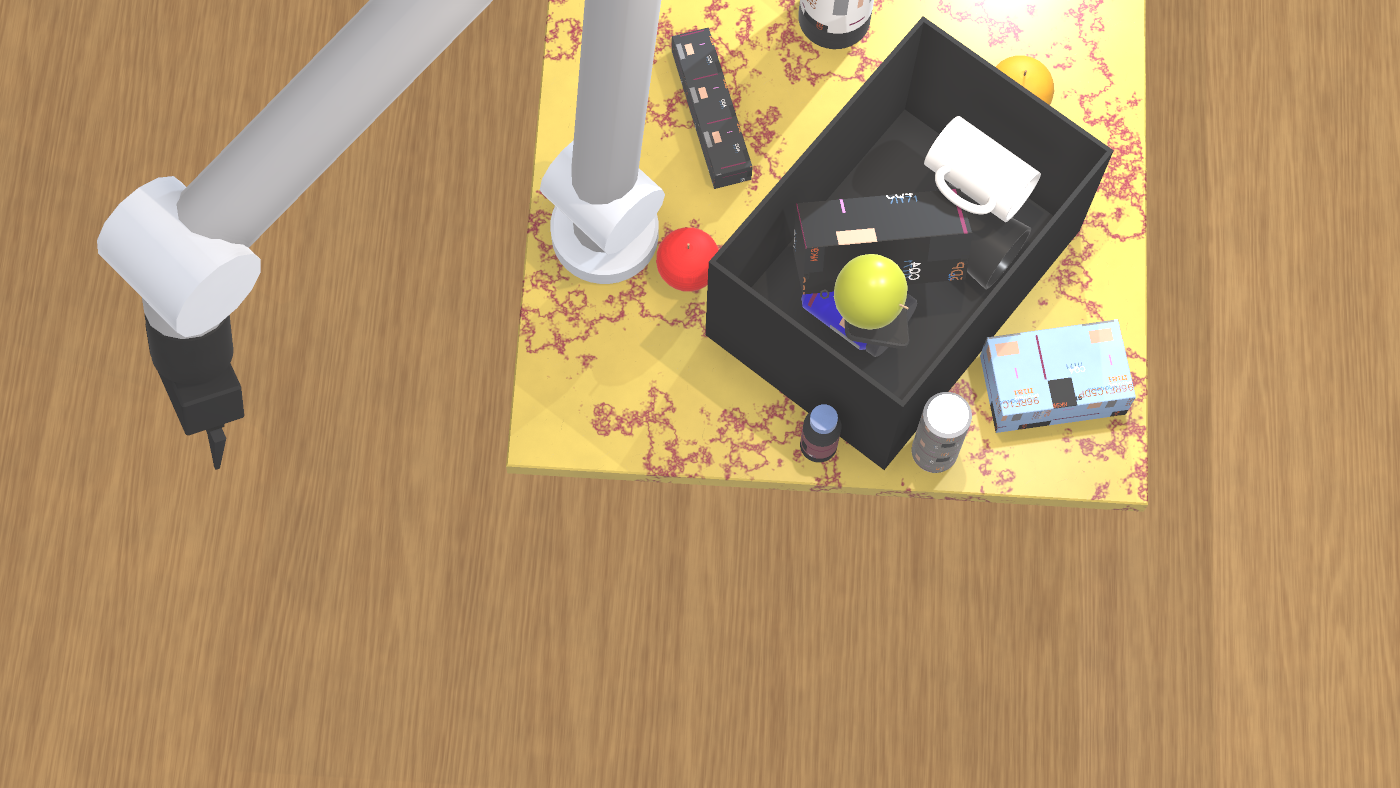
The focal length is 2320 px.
Prompt: Under 6m from the camera, the box near column 711, row 108?
Response: Yes

Prompt: Depth estimate for the bottle near column 820, row 434, please. [meters] Digits only.
Response: 2.56

Prompt: Looking at this photo, what's the depth of the can near column 941, row 432? [meters] Digits only.
Response: 2.51

Prompt: Order point column 959, row 409 and point column 44, row 270 by distance to the camera: which is closest?
Response: point column 959, row 409

